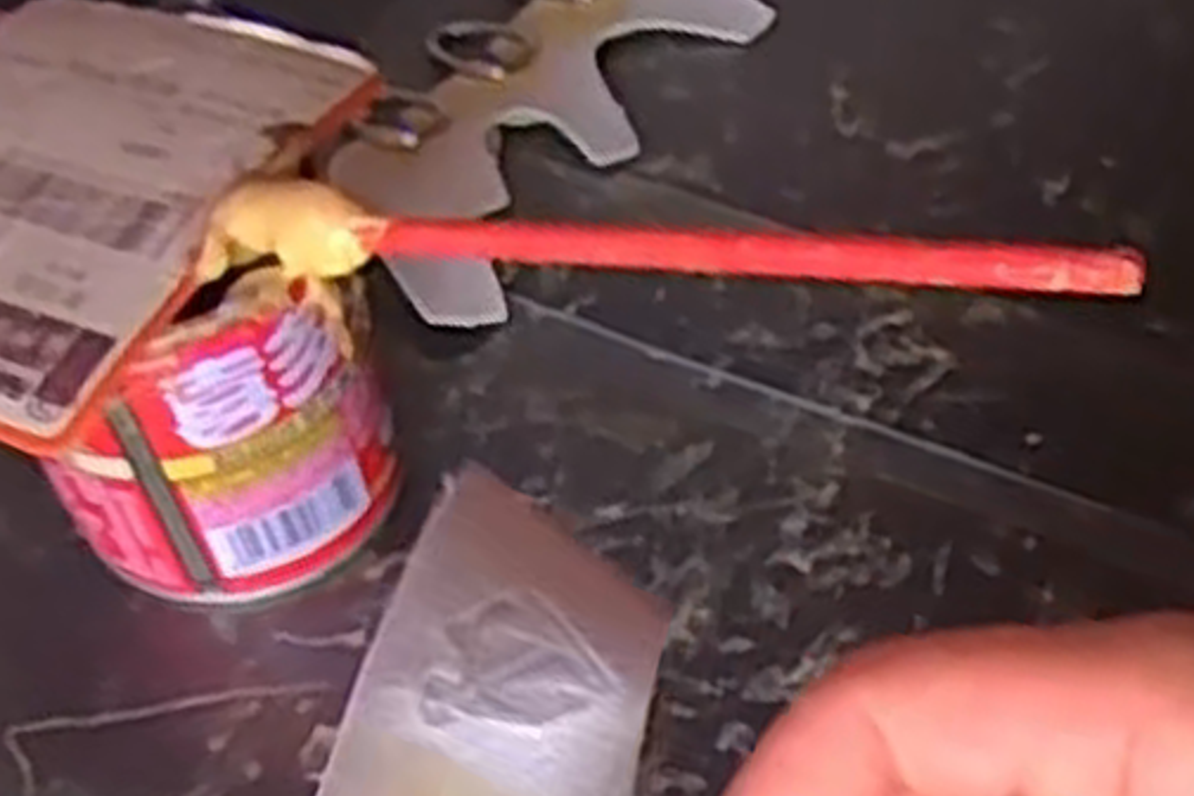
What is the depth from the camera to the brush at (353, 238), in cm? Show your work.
Edge pixels: (209, 226), (1147, 273)
Physical size across the view ≈ 14.1 cm
Size in the image = √((1147 - 209)² + (273 - 226)²) = 939 px
Focal length ≈ 1800 px
Depth = focal length × physical size / size in the image = 1800 × 14.1 / 939 = 27.0 cm
